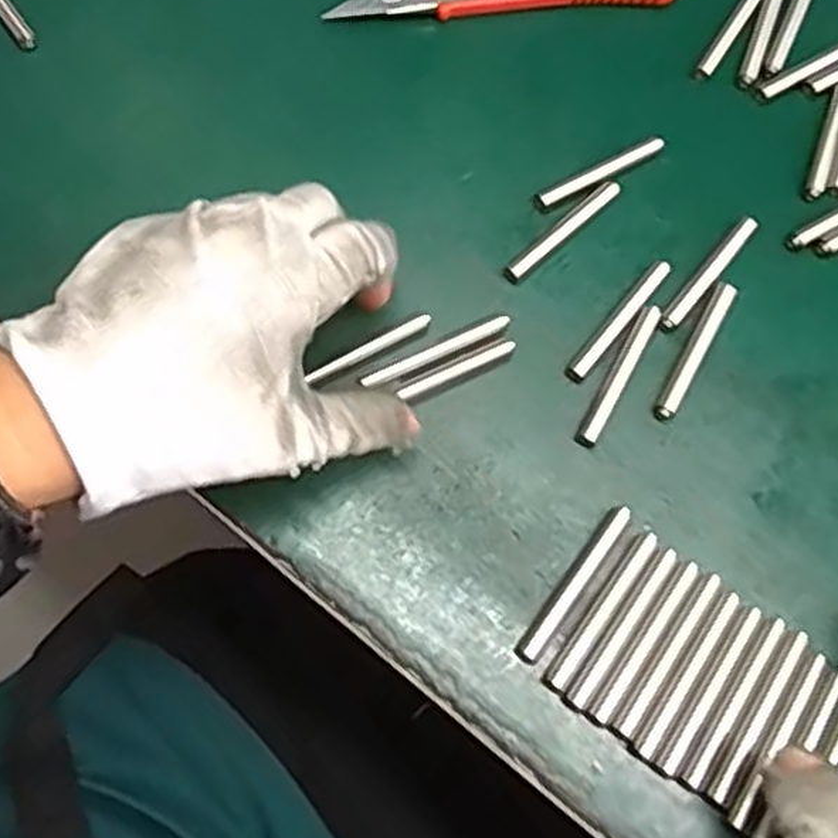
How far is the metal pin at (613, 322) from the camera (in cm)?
32.8
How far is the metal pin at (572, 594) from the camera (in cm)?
29.0
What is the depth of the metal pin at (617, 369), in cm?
31.9
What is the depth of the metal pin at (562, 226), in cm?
34.3
